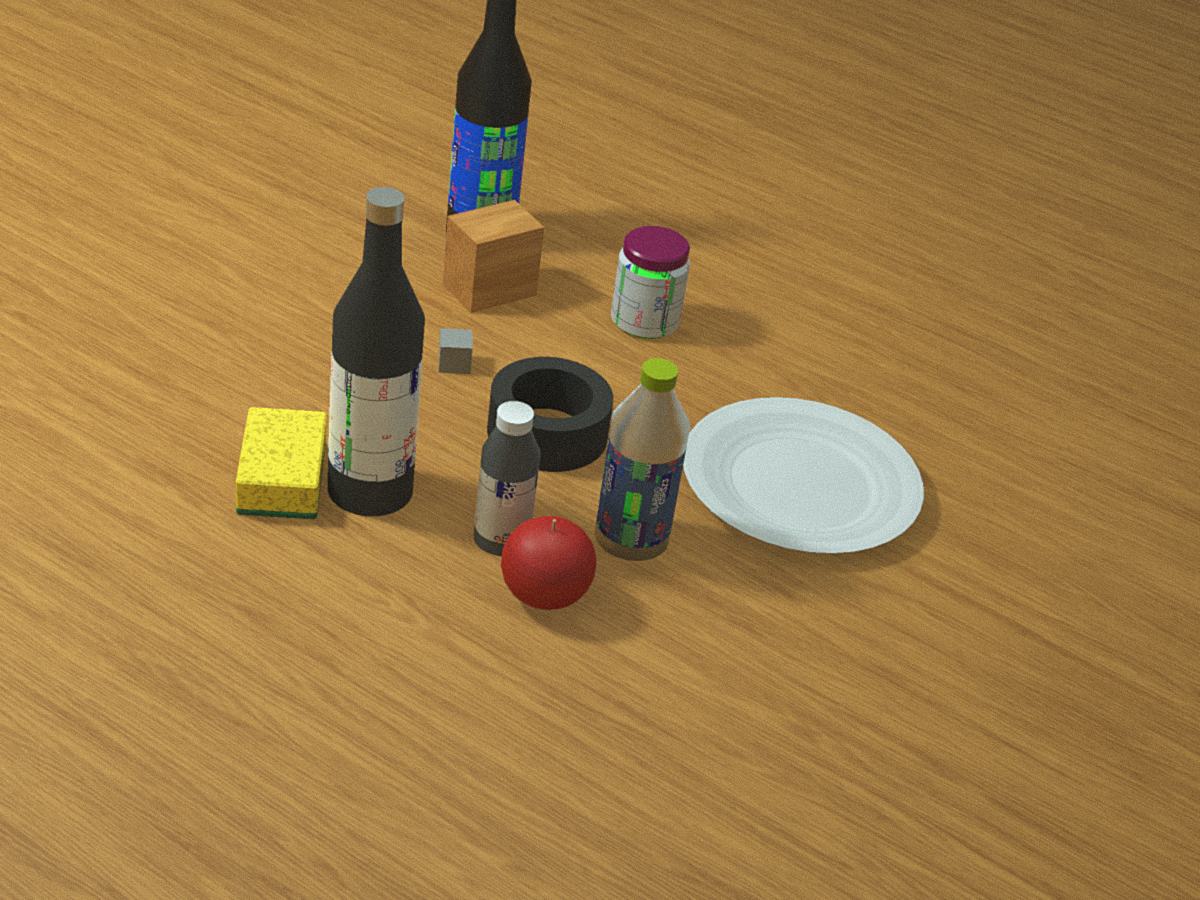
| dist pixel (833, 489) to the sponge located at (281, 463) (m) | 0.5 |
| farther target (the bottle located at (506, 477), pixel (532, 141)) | pixel (532, 141) |
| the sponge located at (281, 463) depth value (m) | 1.6 |
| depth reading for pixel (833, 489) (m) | 1.7 |
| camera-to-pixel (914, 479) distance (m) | 1.7 |
